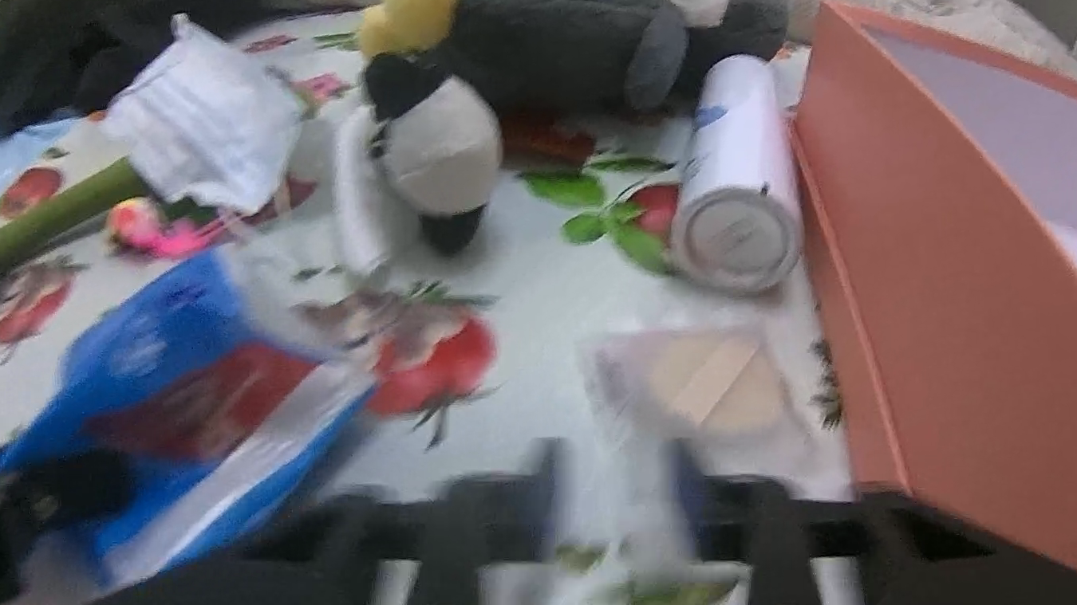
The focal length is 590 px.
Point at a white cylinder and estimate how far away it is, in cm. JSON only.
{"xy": [735, 229], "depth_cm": 25.8}
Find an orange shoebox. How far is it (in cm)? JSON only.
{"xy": [1028, 261], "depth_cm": 11.7}
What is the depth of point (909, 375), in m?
0.175
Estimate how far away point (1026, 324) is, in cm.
11.6
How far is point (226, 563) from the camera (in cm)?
6.3
